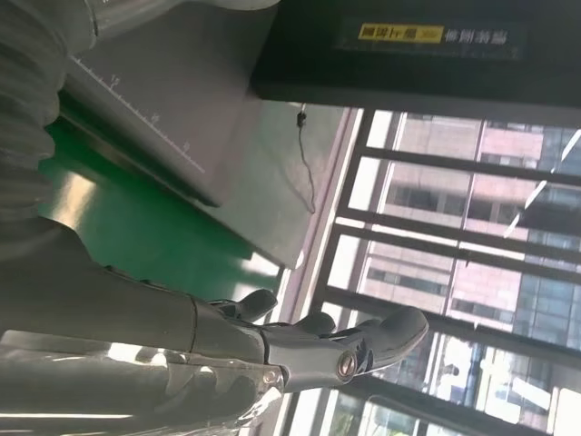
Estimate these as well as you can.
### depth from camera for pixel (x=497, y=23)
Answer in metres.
~0.363 metres

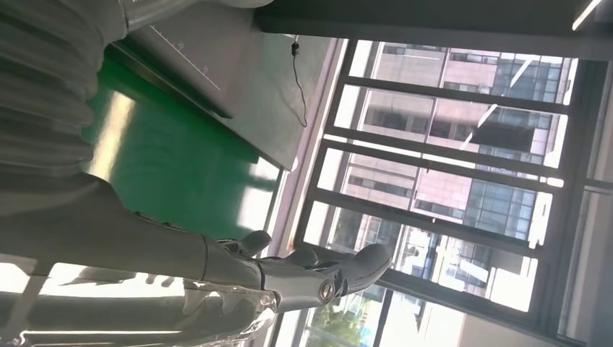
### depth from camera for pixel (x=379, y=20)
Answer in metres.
~0.381 metres

